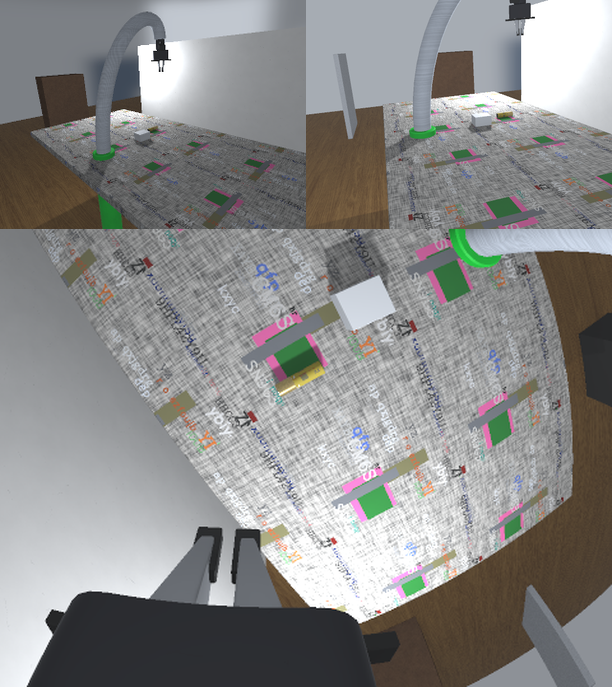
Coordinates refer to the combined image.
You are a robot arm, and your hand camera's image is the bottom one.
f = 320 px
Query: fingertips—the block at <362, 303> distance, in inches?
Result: I'd put it at 13 in.
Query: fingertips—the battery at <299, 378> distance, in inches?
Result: I'd put it at 12 in.
